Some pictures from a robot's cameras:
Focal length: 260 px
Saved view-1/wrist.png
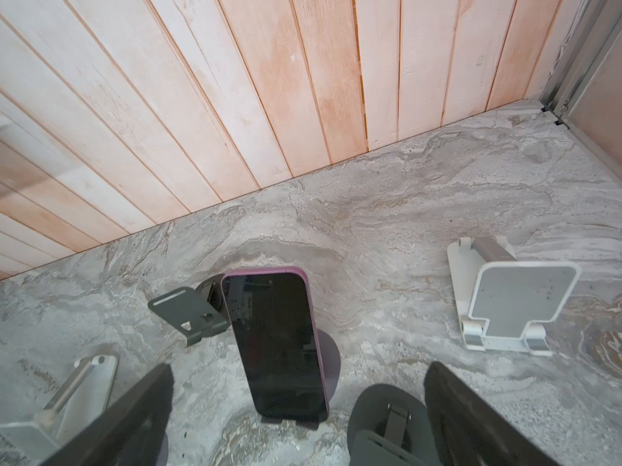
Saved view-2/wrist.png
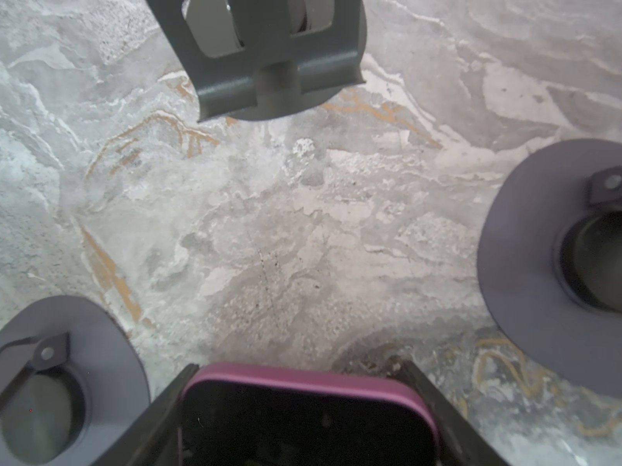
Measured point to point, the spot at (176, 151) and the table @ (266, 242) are 0.057 m apart.
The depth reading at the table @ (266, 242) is 0.108 m.
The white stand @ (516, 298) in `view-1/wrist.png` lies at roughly 0.228 m from the camera.
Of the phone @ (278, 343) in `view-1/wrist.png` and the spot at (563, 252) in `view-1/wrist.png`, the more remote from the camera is the spot at (563, 252) in `view-1/wrist.png`.
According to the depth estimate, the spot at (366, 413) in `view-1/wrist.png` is 0.269 m from the camera.
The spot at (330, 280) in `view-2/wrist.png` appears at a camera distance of 0.105 m.
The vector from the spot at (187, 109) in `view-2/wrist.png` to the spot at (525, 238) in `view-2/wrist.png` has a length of 0.149 m.
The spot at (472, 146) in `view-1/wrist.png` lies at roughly 0.387 m from the camera.
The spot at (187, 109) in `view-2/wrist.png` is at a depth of 0.116 m.
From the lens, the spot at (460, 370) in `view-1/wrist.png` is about 0.269 m away.
